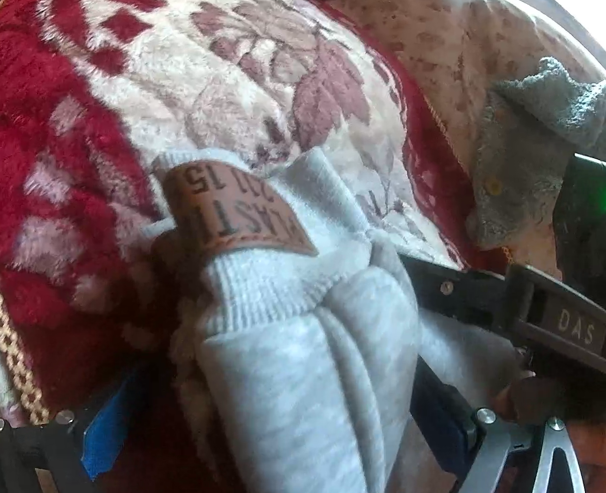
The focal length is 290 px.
Guess how far pixel (454, 103) is from the lens. I need it in cm.
36.7
What depth would a depth sensor at the camera report for pixel (286, 324)? I need it in cm.
5.9
between pixel (420, 145) and pixel (94, 434) which is further from camera
pixel (420, 145)
Need depth of pixel (308, 83) from the camera. I need it in cm.
18.6
How far off is pixel (407, 182) from whoever took this picture? I need it in cm.
31.7
How far does the camera sit from pixel (351, 89)? I need it in cm.
22.8
Measure the straight-line distance from pixel (351, 89) to pixel (454, 103). I need it in cm.
25.6
